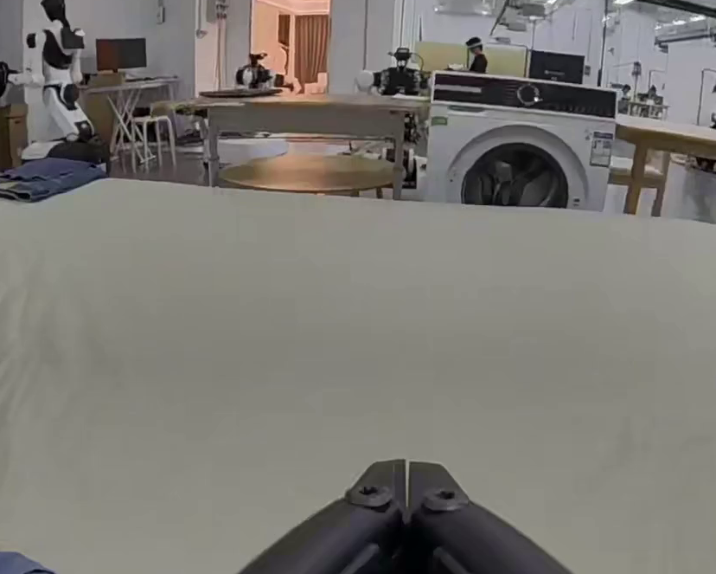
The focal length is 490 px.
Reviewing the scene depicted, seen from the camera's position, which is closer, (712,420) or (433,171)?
(712,420)

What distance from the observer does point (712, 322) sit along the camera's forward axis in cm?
50.5

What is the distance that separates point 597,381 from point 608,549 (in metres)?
0.192

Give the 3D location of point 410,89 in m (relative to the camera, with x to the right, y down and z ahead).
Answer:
(0.293, -1.148, 2.700)

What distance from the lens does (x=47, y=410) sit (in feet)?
1.142

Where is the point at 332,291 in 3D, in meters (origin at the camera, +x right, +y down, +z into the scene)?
(-0.031, 0.005, 0.586)

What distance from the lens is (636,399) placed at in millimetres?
379

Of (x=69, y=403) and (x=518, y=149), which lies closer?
(x=69, y=403)

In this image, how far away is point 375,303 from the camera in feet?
1.828

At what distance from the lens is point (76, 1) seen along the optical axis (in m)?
4.214

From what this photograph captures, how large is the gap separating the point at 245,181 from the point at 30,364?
57.22 inches

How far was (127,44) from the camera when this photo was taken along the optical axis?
15.623ft

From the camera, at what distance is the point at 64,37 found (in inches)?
119.62

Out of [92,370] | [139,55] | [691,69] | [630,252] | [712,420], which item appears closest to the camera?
[712,420]

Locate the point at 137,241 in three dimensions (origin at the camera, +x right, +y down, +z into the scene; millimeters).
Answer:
(-347, -65, 723)

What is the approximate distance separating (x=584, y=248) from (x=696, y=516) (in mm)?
571

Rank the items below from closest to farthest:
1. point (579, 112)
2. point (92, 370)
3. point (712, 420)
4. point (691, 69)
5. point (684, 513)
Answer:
point (684, 513) → point (712, 420) → point (92, 370) → point (579, 112) → point (691, 69)

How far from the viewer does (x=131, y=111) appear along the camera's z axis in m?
4.227

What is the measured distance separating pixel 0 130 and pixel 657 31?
8.969 m

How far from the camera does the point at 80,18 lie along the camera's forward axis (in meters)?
4.339

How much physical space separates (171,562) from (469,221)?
2.499ft

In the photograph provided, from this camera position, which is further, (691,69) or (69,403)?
(691,69)

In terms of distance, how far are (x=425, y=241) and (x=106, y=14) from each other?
5835 mm
